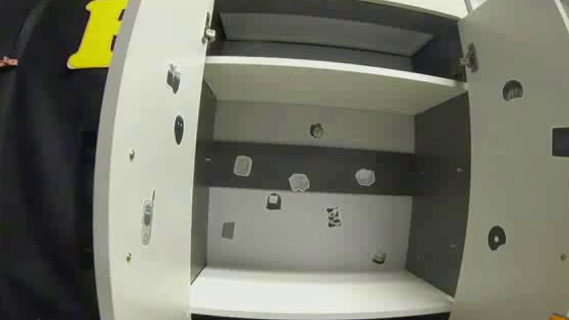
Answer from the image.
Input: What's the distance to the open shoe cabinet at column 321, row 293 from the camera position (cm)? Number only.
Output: 52.4
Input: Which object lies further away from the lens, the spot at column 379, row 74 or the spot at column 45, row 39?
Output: spot at column 45, row 39
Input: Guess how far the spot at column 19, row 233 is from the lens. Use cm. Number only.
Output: 71.8
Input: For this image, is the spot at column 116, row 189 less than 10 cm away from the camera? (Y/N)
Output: N
